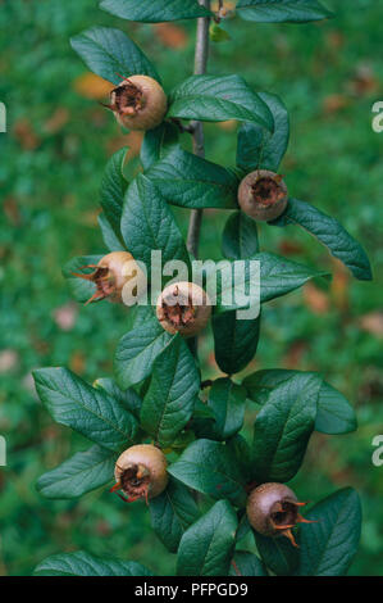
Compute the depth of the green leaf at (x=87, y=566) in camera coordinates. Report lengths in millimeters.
535 mm

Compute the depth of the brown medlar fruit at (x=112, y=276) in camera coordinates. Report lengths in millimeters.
542 mm

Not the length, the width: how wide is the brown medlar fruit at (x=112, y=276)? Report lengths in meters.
0.028 m

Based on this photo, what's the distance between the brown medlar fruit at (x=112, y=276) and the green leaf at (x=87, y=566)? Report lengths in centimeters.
16.3 cm

